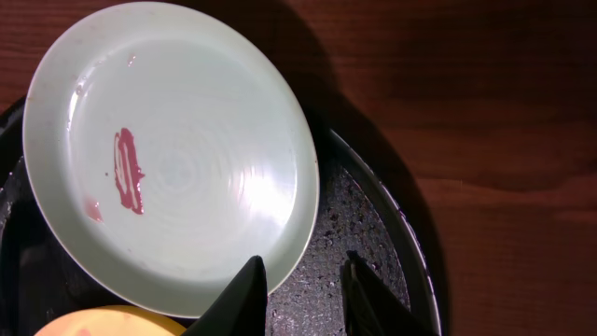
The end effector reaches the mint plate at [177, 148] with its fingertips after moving 2.9 in left, 0.2 in up and 4.0 in forward.
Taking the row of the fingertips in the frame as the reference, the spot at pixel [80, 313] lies below it.
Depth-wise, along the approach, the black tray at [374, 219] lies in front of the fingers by 3.3 in.
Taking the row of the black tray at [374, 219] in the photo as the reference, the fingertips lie below it.
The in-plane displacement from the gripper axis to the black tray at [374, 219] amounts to 1.9 in right and 1.4 in down.
